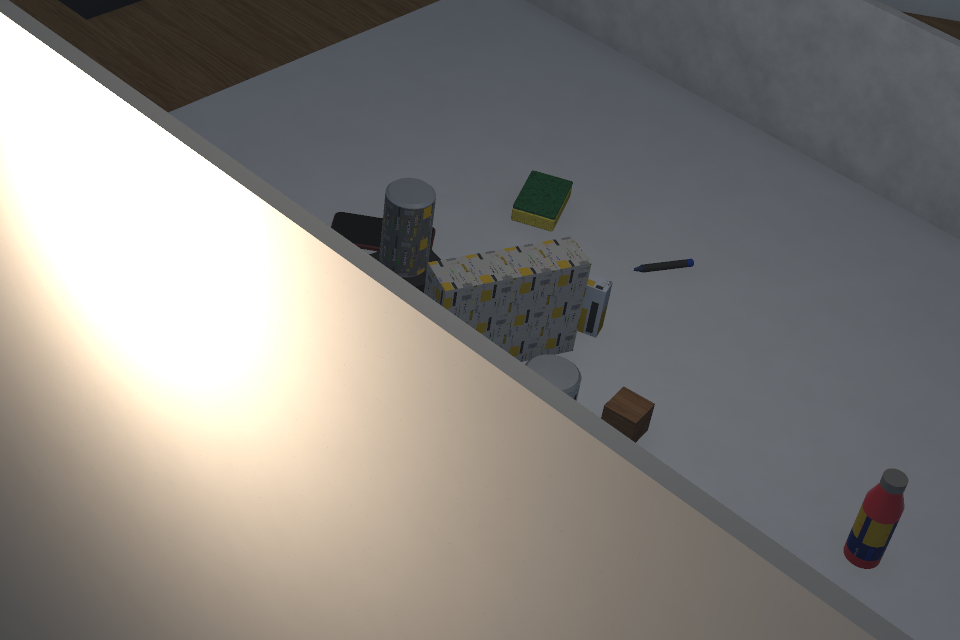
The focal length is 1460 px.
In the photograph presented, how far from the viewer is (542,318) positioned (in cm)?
195.4

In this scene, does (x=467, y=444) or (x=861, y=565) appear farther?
(x=861, y=565)

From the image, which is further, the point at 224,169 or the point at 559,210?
the point at 559,210

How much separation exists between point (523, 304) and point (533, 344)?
0.271ft

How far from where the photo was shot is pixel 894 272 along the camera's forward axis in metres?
2.252

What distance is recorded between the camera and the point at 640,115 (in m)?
2.509

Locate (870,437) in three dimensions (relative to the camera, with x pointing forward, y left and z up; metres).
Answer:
(1.963, -0.526, -0.158)

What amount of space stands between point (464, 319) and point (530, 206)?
38.3cm

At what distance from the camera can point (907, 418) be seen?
200.1 centimetres

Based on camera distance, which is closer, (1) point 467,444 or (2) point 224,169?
(1) point 467,444

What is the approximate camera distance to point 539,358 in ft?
6.037

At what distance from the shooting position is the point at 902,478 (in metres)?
1.712

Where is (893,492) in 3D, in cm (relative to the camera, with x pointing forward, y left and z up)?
(170.7, -48.4, -20.2)

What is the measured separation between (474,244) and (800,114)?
65.0 cm

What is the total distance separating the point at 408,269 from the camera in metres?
1.936

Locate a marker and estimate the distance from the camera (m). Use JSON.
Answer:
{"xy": [664, 265], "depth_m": 2.180}

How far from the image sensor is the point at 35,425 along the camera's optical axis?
1.883m

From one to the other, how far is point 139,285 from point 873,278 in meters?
1.195

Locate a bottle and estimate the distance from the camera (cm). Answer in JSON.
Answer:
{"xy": [876, 520], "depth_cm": 173.0}
